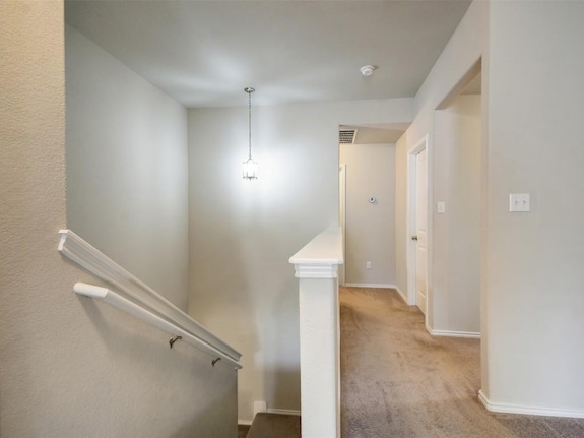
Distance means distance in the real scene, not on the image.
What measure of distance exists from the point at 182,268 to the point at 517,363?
341 cm

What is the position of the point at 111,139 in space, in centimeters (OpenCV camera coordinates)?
(-152, -67, 260)

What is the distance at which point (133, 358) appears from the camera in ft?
3.90

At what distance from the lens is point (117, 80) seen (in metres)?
2.68

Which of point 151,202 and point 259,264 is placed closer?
point 151,202

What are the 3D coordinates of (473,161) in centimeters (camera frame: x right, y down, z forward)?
(173, -55, 279)

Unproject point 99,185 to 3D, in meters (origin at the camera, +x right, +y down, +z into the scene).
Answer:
(-1.55, -0.27, 2.48)

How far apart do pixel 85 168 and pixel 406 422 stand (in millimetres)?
2773

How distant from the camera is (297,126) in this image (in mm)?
3732

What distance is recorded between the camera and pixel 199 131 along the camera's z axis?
3918 millimetres

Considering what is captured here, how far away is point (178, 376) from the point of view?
153 centimetres

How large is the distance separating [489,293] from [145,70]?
3.33m

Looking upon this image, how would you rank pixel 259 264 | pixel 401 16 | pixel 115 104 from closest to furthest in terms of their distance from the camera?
pixel 401 16 → pixel 115 104 → pixel 259 264

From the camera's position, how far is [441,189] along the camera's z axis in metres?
2.84

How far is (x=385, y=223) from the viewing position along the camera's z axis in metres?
4.93

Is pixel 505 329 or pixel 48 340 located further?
pixel 505 329

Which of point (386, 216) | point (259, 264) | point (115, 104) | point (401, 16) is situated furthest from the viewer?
point (386, 216)

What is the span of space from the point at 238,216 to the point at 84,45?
218 centimetres

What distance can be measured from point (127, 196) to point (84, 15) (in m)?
1.37

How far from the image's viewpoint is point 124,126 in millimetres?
2755

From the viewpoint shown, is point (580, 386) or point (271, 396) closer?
point (580, 386)

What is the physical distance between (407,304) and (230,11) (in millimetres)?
3633

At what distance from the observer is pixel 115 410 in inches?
42.9
